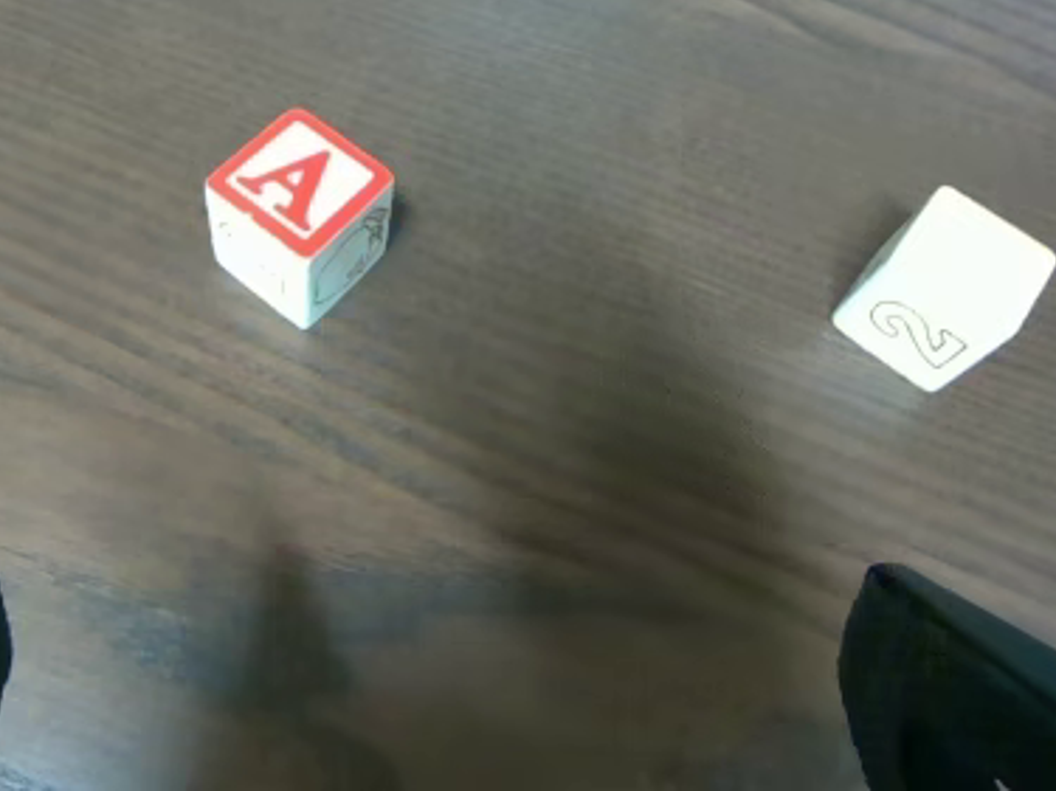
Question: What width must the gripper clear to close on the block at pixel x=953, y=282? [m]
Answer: I'd say 0.031 meters.

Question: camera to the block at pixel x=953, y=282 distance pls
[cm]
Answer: Approximately 20.1 centimeters.

